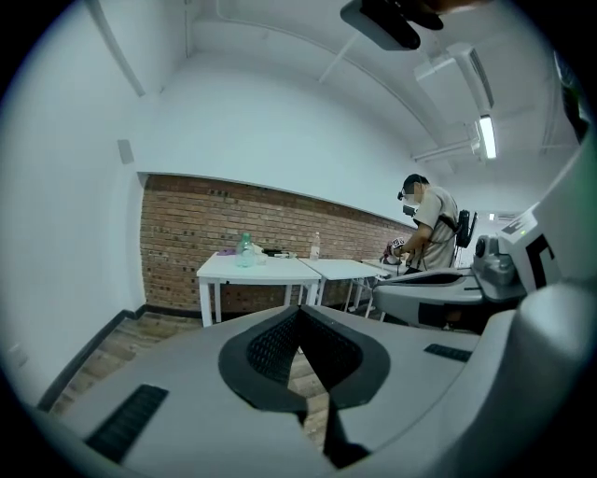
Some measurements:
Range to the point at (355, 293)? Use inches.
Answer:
74.3
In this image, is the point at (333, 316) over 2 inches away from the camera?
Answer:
Yes.
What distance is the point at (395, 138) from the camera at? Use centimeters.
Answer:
186.6
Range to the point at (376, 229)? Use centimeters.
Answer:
195.6
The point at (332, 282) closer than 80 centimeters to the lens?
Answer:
No.
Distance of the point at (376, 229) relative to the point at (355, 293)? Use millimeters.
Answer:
1000
